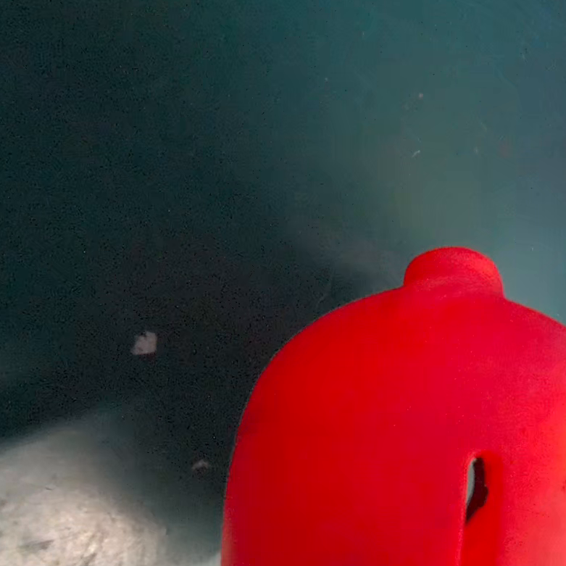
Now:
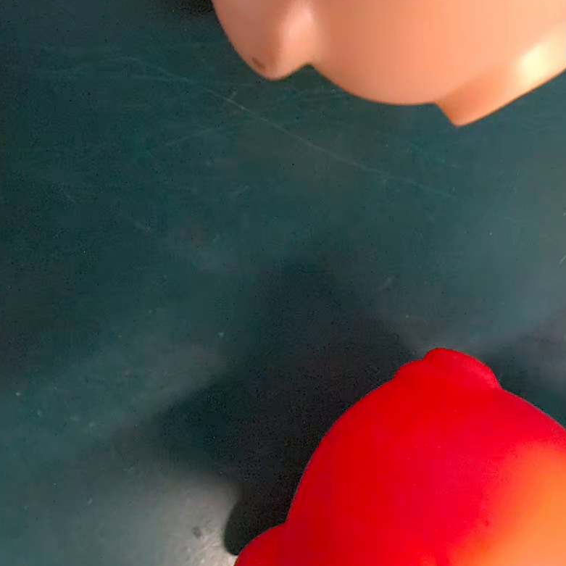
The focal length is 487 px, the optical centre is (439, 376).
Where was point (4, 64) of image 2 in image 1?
out of view
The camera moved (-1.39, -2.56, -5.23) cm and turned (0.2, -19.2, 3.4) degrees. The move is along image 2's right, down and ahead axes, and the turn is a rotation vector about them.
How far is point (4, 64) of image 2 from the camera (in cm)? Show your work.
In image 1: out of view, so can't triangulate
Estimated depth ≈ 12.3 cm
